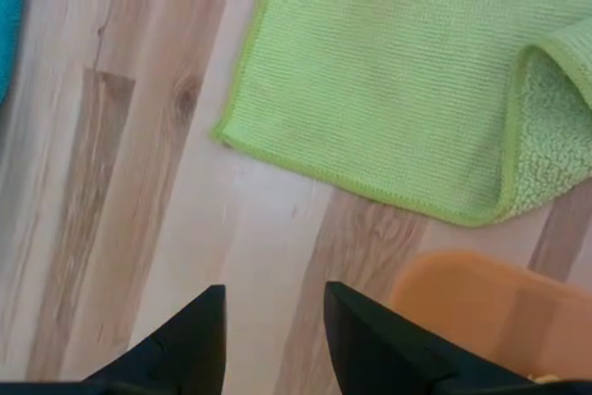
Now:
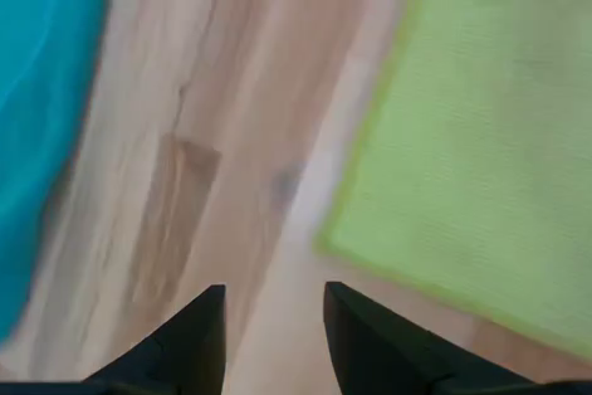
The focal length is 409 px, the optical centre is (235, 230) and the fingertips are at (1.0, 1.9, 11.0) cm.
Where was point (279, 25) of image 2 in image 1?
out of view
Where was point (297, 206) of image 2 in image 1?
[197, 116]
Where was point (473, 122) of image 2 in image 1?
[330, 29]
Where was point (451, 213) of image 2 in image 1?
[316, 103]
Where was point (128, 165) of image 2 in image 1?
[58, 99]
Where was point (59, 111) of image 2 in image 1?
out of view
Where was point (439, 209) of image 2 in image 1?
[306, 101]
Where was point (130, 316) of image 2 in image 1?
[66, 231]
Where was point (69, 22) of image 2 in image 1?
out of view
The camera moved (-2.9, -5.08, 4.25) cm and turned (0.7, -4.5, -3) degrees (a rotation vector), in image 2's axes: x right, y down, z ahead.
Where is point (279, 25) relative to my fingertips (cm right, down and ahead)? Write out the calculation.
Match in image 1: out of view, so can't triangulate
Depth ≈ 19.3 cm
Right of the camera = (x - centre x) · depth / focal length = (279 - 235) · 19.3 / 409 = 2.1 cm
Down from the camera = (y - centre y) · depth / focal length = (25 - 230) · 19.3 / 409 = -9.7 cm
Offset = (right, down, depth) - fingertips = (2.1, -9.7, 19.3) - (1.0, 1.9, 11.0) = (1.1, -11.6, 8.3) cm
Would closing now pinch that exact spot? no
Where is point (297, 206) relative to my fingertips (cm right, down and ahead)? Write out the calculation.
Match in image 1: (197, 116)
Lens distortion: small
With the camera's turn undone = (197, 116) rotated by (-0.7, 4.5, 3) degrees = (235, 121)
Parallax in y = 121 - 206 = -85 px
Pixels from centre = 121 - 230 = -109 px
Depth = (focal length · move down - pixels from centre · move ahead) / parallax = (409 · (-5.08) - (-109) · 4.25) / (-85) = (-2077.72 - (-463.25)) / (-85) = -1614.47 / (-85) = 19.0 cm
Right of the camera = (x - centre x) · depth / focal length = (297 - 235) · 19.0 / 409 = 2.9 cm
Down from the camera = (y - centre y) · depth / focal length = (206 - 230) · 19.0 / 409 = -1.1 cm
Offset = (right, down, depth) - fingertips = (2.9, -1.1, 19.0) - (1.0, 1.9, 11.0) = (1.9, -3.0, 8.0) cm
Would closing now pinch that exact spot? no
